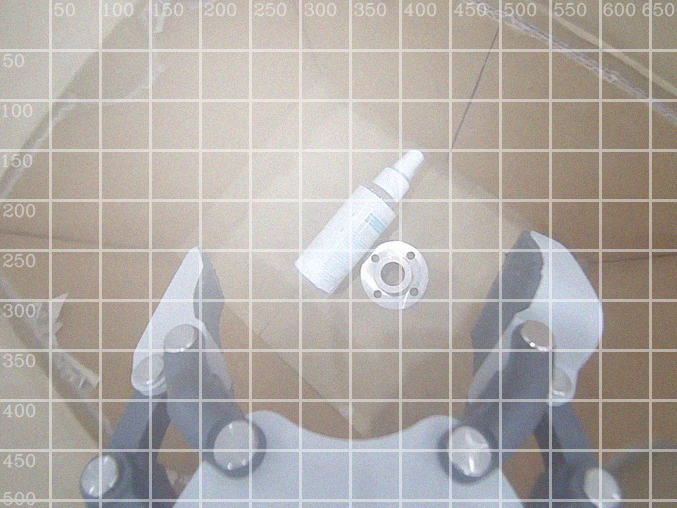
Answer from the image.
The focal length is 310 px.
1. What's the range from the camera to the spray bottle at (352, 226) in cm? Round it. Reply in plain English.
Roughly 23 cm.
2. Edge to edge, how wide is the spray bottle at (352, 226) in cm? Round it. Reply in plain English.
Around 4 cm across.
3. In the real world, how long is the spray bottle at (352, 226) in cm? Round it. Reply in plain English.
Looks like 13 cm.
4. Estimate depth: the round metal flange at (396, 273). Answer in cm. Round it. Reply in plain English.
26 cm or so.
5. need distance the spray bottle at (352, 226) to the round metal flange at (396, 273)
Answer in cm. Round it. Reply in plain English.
About 6 cm, straight-line.
